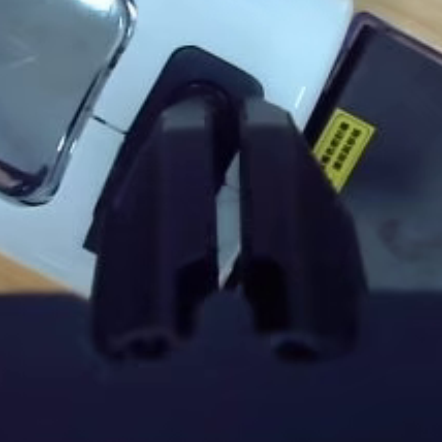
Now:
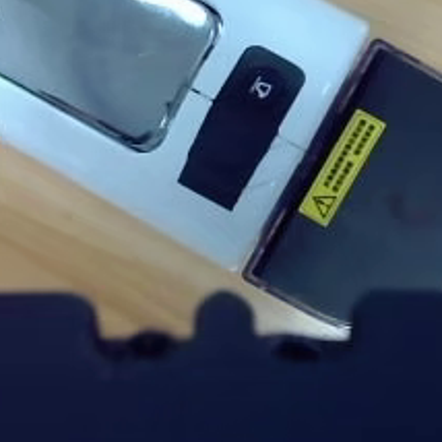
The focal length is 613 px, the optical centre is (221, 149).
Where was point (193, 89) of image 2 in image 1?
[95, 116]
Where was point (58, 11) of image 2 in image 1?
out of view
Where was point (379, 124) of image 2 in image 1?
[365, 129]
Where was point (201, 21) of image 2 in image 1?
[103, 8]
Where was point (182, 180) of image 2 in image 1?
[89, 247]
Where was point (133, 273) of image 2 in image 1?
hidden
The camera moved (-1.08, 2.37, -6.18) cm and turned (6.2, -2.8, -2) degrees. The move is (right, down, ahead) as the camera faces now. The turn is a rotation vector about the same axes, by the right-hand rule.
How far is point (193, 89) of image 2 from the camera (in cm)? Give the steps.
Match in image 1: (95, 116)
Lens distortion: small
Corrected for the turn = (95, 116) rotated by (-6.2, 2.8, 2) degrees = (126, 179)
Shift in y = 179 − 89 = 90 px
Pixels from centre = 179 − 149 = 30 px
Depth = (focal length × move down − pixels from centre × move ahead) ÷ shift = (613 × 2.37 − 30 × (-6.18)) ÷ 90 = (1452.81 − (-185.4)) ÷ 90 = 1638.21 ÷ 90 = 18.2 cm
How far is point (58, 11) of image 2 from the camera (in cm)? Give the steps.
Match in image 1: out of view, so can't triangulate
Estimated depth ≈ 19.2 cm
